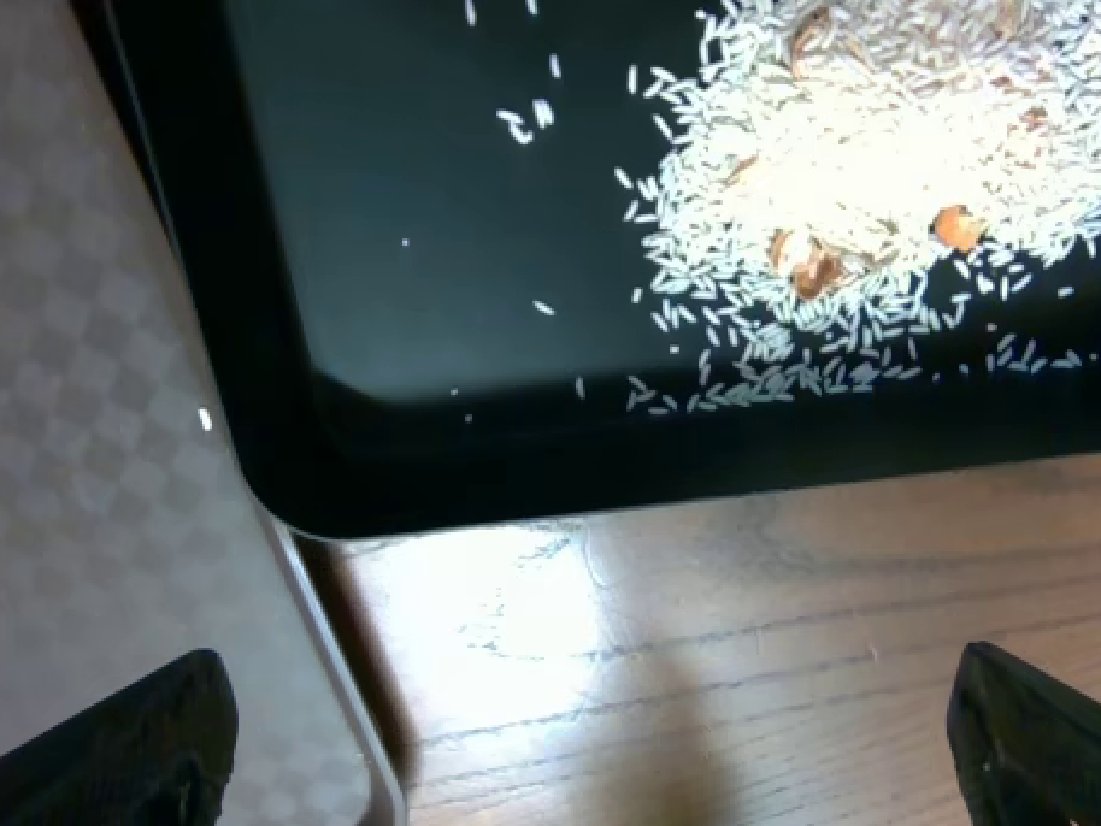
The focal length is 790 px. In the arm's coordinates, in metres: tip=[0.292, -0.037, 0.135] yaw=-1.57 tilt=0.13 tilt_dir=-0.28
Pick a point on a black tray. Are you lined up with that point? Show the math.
Black tray: at (307, 95)
Spot straight below the gripper: (560, 402)
Gap right in the picture ~ -0.066 m
Gap up in the picture ~ 0.085 m
Picture right, in the arm's axes = (cos(yaw), sin(yaw)) = (cos(-1.57), sin(-1.57)) = (0.001, -1.000)
Picture up, in the arm's axes = (-sin(yaw), cos(yaw)) = (1.000, 0.001)
Move = gap right * picture right + gap up * picture up = -0.066 * (0.001, -1.000) + 0.085 * (1.000, 0.001) = (0.085, 0.066) m
Goal = tip + move = (0.292, -0.037) + (0.085, 0.066) = (0.377, 0.029) m
Length of the move = sqrt(0.085**2 + 0.066**2) = 0.108 m
Lined up (within 0.02 m)? 0.108 >= 0.02, so no
